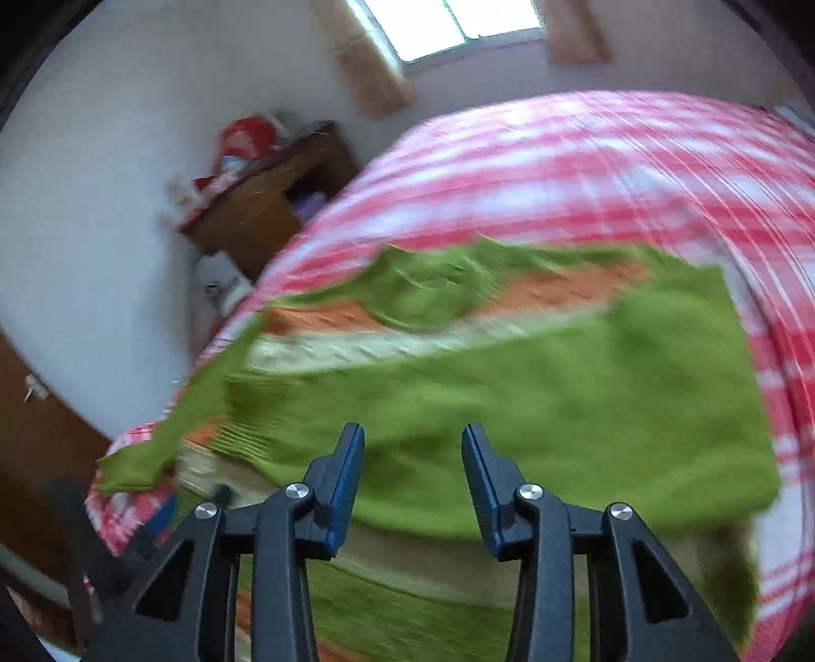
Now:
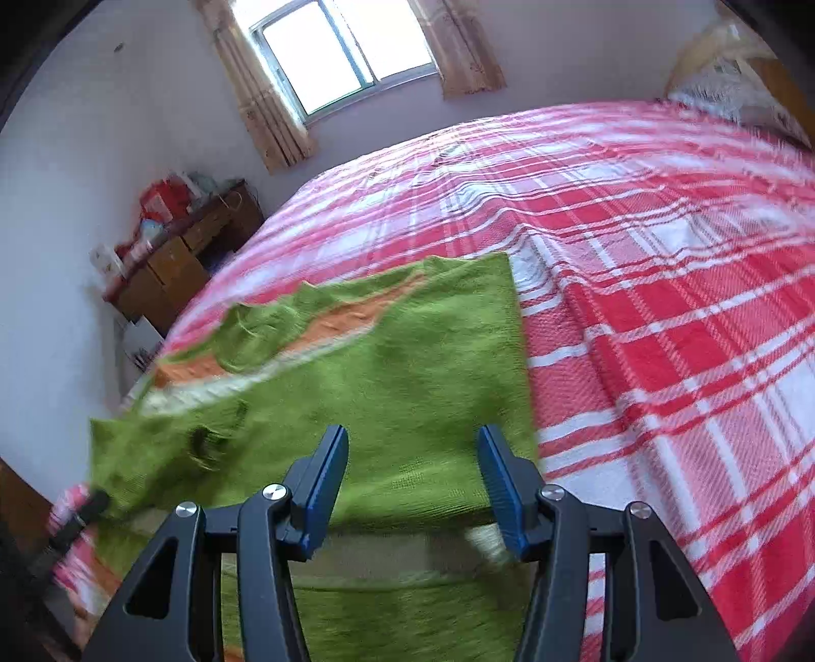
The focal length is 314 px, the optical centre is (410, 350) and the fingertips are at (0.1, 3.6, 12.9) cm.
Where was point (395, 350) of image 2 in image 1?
[647, 341]
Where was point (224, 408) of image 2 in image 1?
[393, 374]
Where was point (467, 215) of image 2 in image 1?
[653, 204]
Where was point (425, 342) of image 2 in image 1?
[678, 338]
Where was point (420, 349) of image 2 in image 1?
[675, 344]
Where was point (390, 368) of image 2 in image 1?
[648, 360]
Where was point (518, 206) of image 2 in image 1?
[700, 208]
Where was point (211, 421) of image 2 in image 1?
[374, 389]
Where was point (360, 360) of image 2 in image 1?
[604, 345]
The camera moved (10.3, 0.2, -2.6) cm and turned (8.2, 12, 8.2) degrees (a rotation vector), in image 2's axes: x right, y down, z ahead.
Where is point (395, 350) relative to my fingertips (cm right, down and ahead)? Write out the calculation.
Match in image 1: (647, 341)
Lens distortion: too large to triangulate
Estimated depth: about 17.1 cm
Right of the camera = (x - centre x) * depth / focal length = (395 - 410) * 17.1 / 314 = -0.8 cm
Down from the camera = (y - centre y) * depth / focal length = (350 - 350) * 17.1 / 314 = 0.0 cm
Offset = (right, down, depth) - fingertips = (-0.8, 0.0, 17.1) - (0.1, 3.6, 12.9) = (-0.9, -3.6, 4.2) cm
If I closed now, would that point be between the fingertips? no
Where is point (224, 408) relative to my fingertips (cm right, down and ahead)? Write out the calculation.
Match in image 1: (393, 374)
Lens distortion: too large to triangulate
Estimated depth: about 20.3 cm
Right of the camera: about -14.0 cm
Down from the camera: about 4.3 cm
Offset = (right, down, depth) - fingertips = (-14.0, 4.3, 20.3) - (0.1, 3.6, 12.9) = (-14.1, 0.7, 7.4) cm
If I closed now, would that point be between the fingertips? no
